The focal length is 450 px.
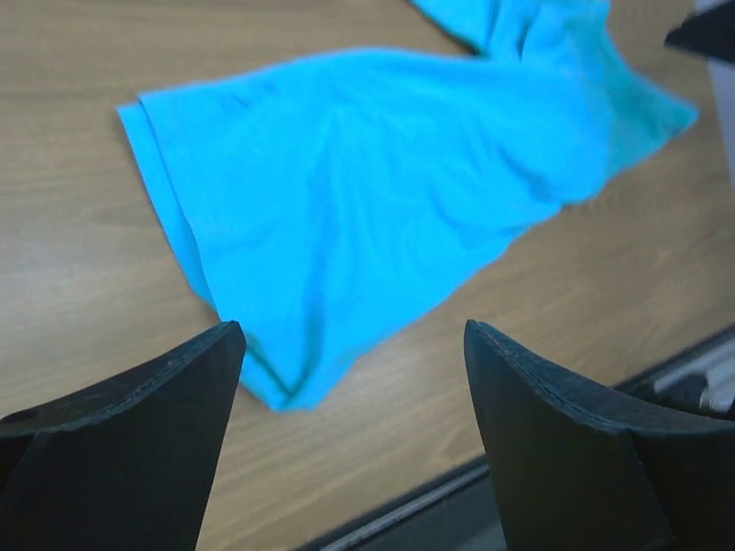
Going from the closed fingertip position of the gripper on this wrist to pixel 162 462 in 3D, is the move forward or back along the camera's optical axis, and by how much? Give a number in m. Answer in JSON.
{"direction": "back", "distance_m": 0.057}

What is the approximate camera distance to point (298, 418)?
314mm

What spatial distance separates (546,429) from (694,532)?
32mm

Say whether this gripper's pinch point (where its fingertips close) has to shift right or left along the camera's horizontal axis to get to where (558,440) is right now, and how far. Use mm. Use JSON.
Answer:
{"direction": "right", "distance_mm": 38}

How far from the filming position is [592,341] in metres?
0.448

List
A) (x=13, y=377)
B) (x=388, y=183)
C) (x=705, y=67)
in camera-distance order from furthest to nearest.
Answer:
(x=705, y=67) → (x=388, y=183) → (x=13, y=377)

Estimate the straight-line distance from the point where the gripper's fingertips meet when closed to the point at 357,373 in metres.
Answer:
0.193

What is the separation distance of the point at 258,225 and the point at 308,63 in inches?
4.97

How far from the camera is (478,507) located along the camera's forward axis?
1.223 ft

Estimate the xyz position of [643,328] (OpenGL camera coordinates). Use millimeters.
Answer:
(296, -51, -484)

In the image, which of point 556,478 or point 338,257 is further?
point 338,257

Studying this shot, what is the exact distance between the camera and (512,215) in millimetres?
397

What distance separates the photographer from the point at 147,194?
0.916 ft

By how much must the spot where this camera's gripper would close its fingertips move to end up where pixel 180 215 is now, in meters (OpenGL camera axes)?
(-0.114, 0.058, -0.134)

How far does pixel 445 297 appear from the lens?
14.59 inches

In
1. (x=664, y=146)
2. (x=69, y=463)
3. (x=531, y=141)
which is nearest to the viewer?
(x=69, y=463)

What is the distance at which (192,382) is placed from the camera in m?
0.107

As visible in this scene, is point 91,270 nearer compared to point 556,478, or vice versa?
point 556,478

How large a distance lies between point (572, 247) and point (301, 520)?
34.5cm

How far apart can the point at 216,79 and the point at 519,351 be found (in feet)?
0.925

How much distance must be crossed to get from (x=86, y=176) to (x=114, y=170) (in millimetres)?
15

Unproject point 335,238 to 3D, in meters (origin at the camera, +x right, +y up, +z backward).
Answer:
(-0.025, 0.032, -0.326)

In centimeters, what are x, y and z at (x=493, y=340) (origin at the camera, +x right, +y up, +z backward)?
(3.3, -1.6, -12.1)

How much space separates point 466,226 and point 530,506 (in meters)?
0.303

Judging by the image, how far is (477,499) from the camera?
0.373 meters

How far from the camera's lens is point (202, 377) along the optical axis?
0.114 metres

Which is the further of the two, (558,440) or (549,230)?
(549,230)
